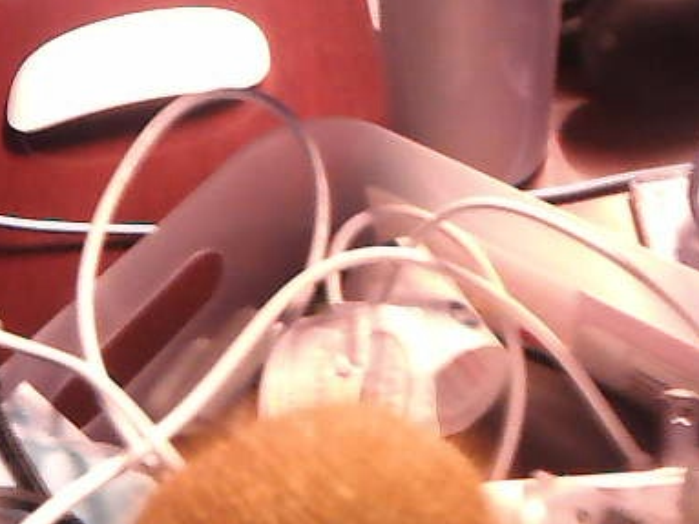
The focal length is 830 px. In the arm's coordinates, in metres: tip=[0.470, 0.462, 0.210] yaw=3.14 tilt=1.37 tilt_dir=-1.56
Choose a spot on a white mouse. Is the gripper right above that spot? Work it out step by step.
White mouse: pixel (137, 64)
Going straight down, the gripper lands: below the picture
Offset right in the picture ≈ -0.129 m
Offset up in the picture ≈ 0.250 m
Picture right, in the arm's axes = (cos(yaw), sin(yaw)) = (cos(3.14), sin(3.14)) = (-1.000, 0.002)
Picture up, in the arm's axes = (-sin(yaw), cos(yaw)) = (-0.002, -1.000)
Move = offset right × picture right + offset up × picture up = -0.129 × (-1.000, 0.002) + 0.250 × (-0.002, -1.000) = (0.129, -0.250) m
Goal = tip + move = (0.470, 0.462) + (0.129, -0.250) = (0.599, 0.212) m
Length of the move = √(0.129² + (-0.250)²) = 0.281 m
Lined up (within 0.02 m)? 0.281 ≥ 0.02, so no
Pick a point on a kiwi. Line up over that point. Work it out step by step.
Kiwi: pixel (307, 497)
Going straight down, the gripper lands: below the picture
Offset right in the picture ≈ -0.010 m
Offset up in the picture ≈ 0.013 m
Picture right, in the arm's axes = (cos(yaw), sin(yaw)) = (cos(3.14), sin(3.14)) = (-1.000, 0.002)
Picture up, in the arm's axes = (-sin(yaw), cos(yaw)) = (-0.002, -1.000)
Move = offset right × picture right + offset up × picture up = -0.010 × (-1.000, 0.002) + 0.013 × (-0.002, -1.000) = (0.010, -0.013) m
Goal = tip + move = (0.470, 0.462) + (0.010, -0.013) = (0.480, 0.449) m
Length of the move = √(0.010² + (-0.013)²) = 0.016 m
Lined up before the move (within 0.02 m)? 0.016 < 0.02, so yes
